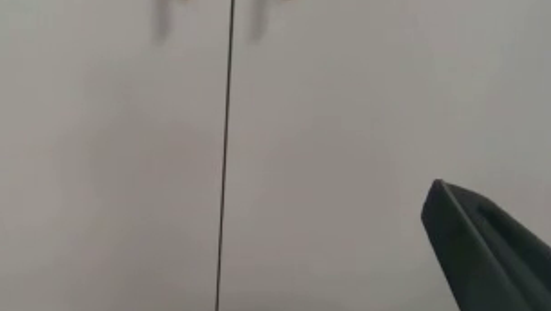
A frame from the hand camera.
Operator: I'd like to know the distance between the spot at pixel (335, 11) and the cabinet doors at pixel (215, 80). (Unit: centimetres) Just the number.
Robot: 12.2
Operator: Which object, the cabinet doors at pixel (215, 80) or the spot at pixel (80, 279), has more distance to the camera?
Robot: spot at pixel (80, 279)
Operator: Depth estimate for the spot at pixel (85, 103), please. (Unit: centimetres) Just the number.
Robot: 57.1
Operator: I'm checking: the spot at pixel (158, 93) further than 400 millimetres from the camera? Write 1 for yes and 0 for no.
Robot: 1
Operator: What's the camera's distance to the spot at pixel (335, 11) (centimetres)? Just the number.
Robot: 55.1
